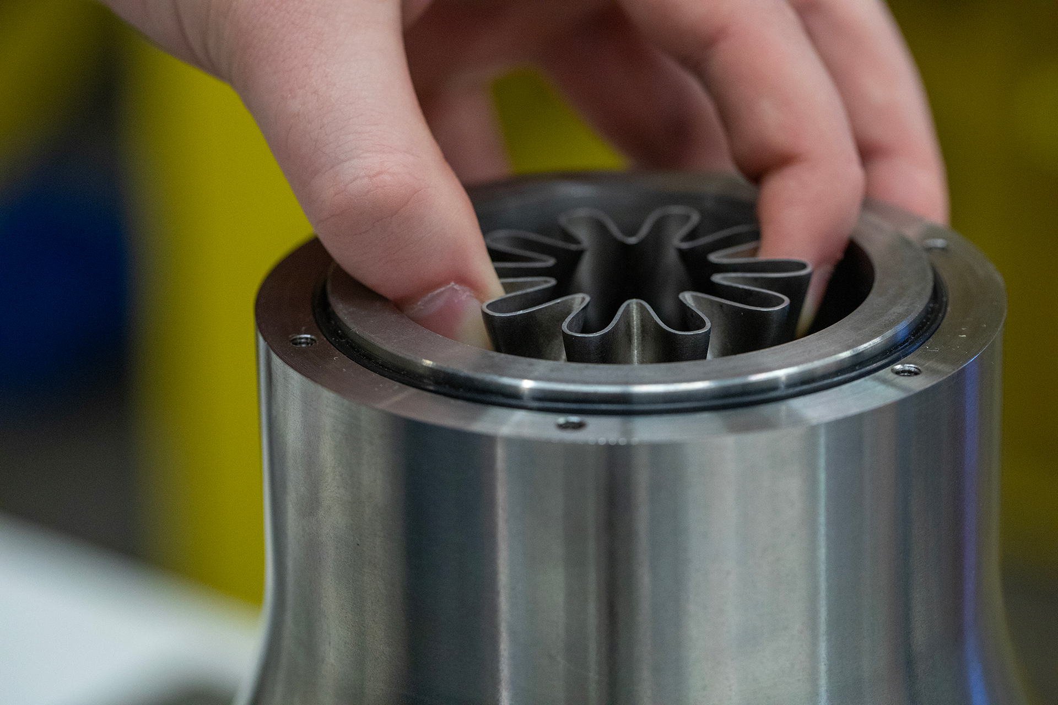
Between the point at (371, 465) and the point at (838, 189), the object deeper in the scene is the point at (838, 189).
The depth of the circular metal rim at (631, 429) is 23.7 cm.
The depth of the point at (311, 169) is 27.8 cm.
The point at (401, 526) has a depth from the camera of 24.8 cm.
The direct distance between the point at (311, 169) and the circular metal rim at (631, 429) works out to 7.6 cm.
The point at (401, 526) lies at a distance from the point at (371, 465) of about 1.0 cm.
